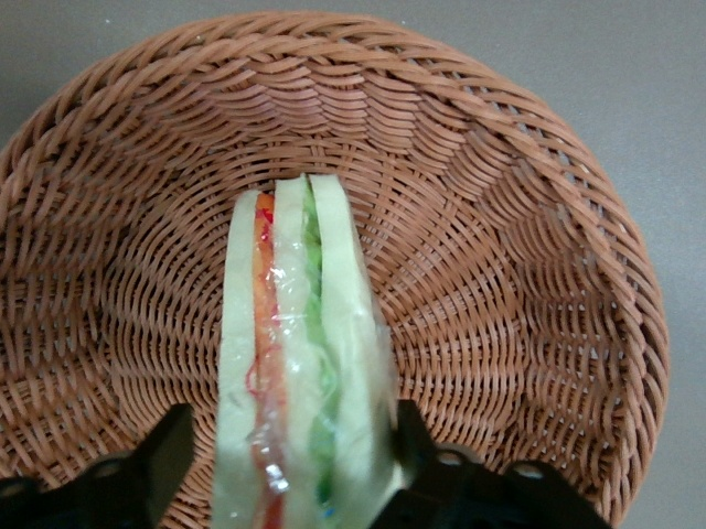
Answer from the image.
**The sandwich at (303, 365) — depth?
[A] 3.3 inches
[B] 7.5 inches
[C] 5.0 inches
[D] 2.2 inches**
C

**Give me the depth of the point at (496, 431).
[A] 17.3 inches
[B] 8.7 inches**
B

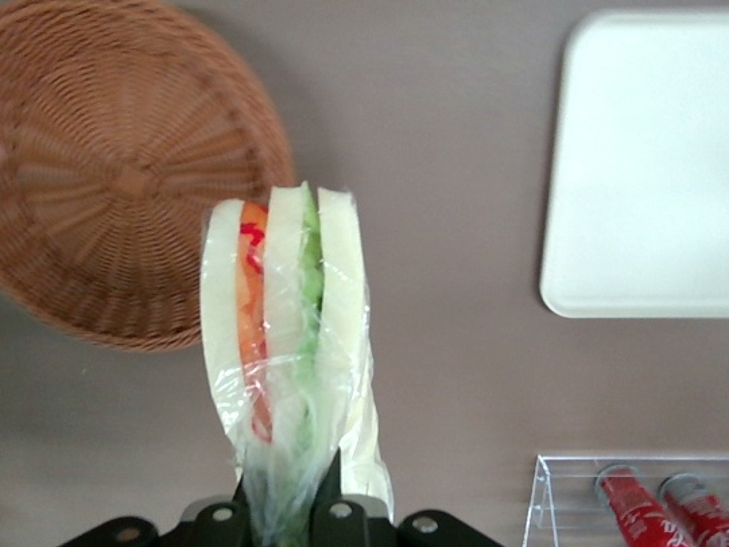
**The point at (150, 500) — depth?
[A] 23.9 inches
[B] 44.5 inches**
A

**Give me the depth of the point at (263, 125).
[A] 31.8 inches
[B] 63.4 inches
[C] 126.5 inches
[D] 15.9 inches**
D

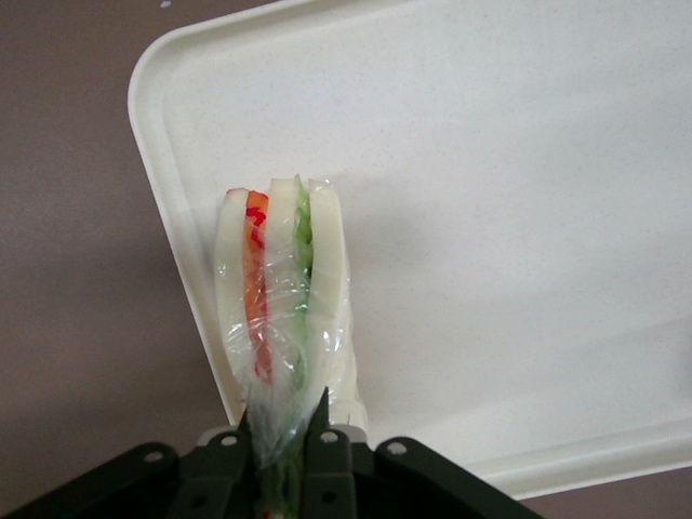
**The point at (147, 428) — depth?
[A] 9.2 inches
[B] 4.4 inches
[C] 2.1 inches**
A

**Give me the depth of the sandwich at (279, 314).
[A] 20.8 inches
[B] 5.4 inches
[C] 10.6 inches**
B

